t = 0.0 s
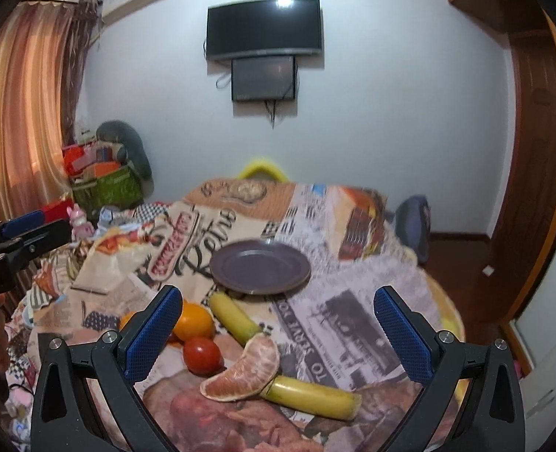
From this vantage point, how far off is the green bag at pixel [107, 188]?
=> ~1.212 metres
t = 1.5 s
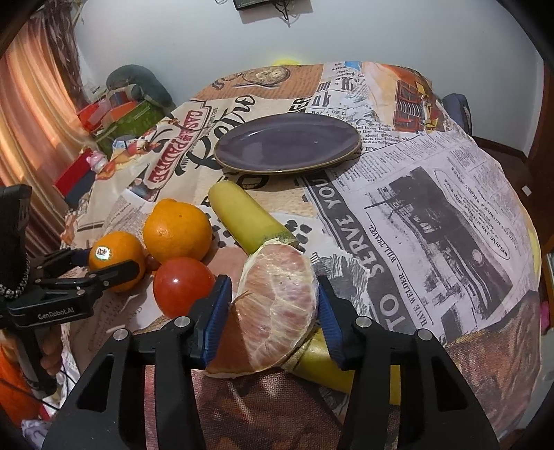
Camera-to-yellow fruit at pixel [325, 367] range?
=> ~0.094 metres
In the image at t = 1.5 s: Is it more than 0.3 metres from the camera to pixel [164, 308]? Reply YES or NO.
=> NO
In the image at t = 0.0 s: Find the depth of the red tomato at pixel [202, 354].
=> ~0.228 metres
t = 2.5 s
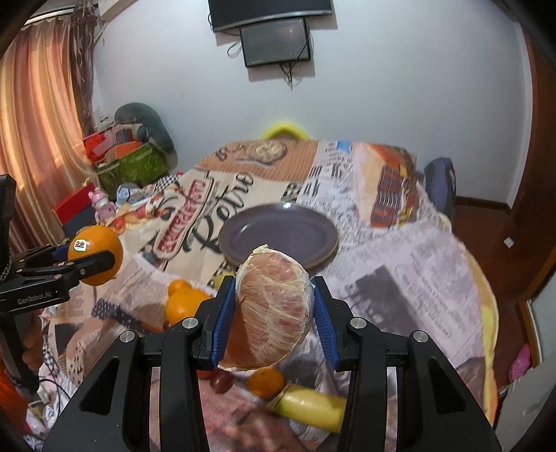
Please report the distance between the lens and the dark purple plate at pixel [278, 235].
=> ~0.362 metres
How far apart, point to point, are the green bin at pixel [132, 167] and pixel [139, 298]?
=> ~1.346 metres
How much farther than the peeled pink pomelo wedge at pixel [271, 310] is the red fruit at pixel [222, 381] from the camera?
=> ~0.072 metres
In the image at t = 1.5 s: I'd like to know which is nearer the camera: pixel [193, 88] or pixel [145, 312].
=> pixel [145, 312]
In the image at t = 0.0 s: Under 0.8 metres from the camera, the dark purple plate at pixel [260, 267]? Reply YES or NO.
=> YES
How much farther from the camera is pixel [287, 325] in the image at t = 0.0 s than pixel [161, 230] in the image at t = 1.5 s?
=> 0.157 metres
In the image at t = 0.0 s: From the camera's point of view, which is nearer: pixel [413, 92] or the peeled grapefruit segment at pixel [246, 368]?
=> the peeled grapefruit segment at pixel [246, 368]
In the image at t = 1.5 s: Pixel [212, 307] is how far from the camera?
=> ~0.085 metres
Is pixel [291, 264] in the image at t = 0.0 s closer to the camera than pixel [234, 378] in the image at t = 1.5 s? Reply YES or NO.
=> NO
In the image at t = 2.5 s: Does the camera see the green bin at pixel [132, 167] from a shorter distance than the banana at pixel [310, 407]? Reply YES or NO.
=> NO
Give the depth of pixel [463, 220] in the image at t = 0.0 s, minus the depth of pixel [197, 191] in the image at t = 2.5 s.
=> 0.950 metres
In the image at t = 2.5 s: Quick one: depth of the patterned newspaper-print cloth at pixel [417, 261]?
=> ~0.273 metres
